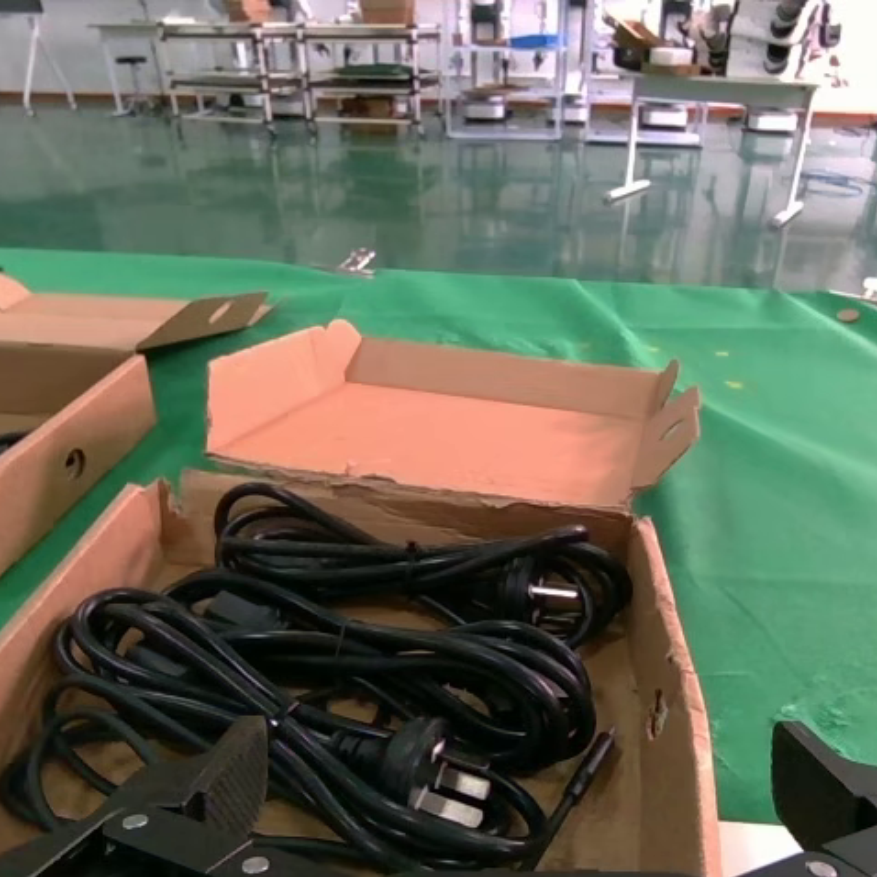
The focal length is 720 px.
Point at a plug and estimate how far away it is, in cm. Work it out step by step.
Pixel: (413, 765)
Endpoints: (344, 734), (491, 786)
Apparent size = √((491 - 344)² + (786 - 734)²) = 156 px
Physical size ≈ 5.4 cm
Depth = focal length × physical size / apparent size = 720 × 5.4 / 156 = 24.9 cm
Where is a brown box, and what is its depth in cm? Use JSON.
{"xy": [43, 366], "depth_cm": 47.2}
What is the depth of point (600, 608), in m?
0.32
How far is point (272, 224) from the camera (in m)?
3.27
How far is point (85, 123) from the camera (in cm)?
493.5
